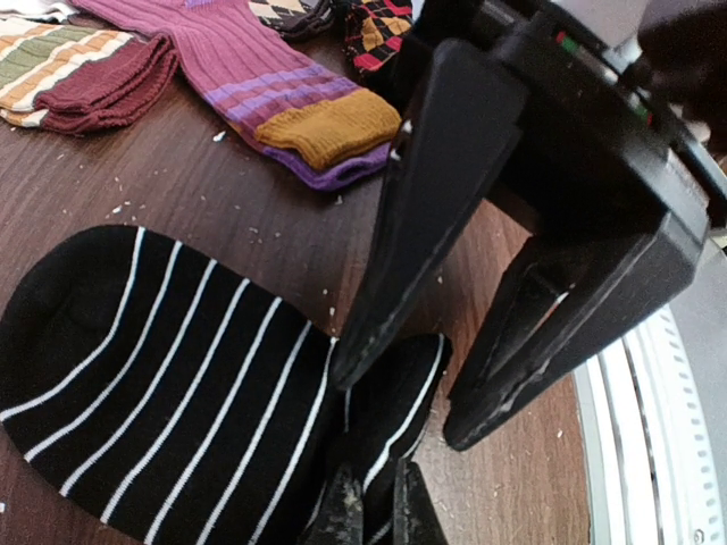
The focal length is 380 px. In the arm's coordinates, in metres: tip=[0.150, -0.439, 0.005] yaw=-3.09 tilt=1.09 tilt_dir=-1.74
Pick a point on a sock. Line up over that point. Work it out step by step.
Sock: pixel (167, 396)
Spot straight below the gripper: (376, 478)
Gap right in the image: about -0.058 m
Gap up in the image: about 0.016 m
Image right, in the arm's axes = (cos(yaw), sin(yaw)) = (cos(-3.09), sin(-3.09)) = (-0.999, -0.052)
Image up, in the arm's axes = (-sin(yaw), cos(yaw)) = (0.052, -0.999)
Move = gap right * image right + gap up * image up = -0.058 * (-0.999, -0.052) + 0.016 * (0.052, -0.999) = (0.059, -0.013) m
Goal = tip + move = (0.150, -0.439) + (0.059, -0.013) = (0.209, -0.452) m
Distance to move = sqrt(0.059^2 + (-0.013)^2) = 0.060 m
Lined up to begin with (within 0.02 m)? 0.060 >= 0.02, so no
